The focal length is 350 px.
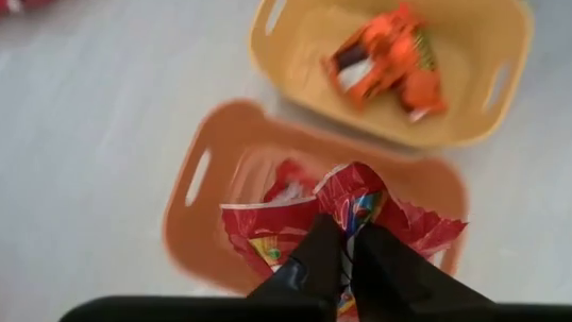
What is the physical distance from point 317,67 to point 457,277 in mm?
178

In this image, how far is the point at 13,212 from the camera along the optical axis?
266 mm

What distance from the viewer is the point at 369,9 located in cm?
25.2

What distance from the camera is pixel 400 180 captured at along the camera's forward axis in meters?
0.225

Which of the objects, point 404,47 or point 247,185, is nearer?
point 404,47

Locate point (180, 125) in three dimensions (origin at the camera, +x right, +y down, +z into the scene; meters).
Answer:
(-0.080, -0.026, 0.266)

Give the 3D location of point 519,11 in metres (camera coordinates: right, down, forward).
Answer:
(0.136, -0.088, 0.196)

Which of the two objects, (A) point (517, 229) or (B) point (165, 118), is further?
(B) point (165, 118)

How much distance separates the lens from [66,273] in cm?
25.1

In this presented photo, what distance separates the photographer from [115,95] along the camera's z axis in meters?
0.277

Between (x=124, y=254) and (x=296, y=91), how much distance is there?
0.171 meters

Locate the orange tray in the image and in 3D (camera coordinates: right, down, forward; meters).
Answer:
[204, 184], at (-0.051, 0.015, 0.220)

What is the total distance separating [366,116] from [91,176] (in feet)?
0.688

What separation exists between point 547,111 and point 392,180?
0.128 m

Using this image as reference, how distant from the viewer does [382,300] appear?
6.5 cm

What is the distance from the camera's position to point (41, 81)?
28.7cm

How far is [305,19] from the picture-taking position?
261mm

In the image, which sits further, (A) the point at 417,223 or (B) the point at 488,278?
(B) the point at 488,278

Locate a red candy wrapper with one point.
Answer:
(354, 202)
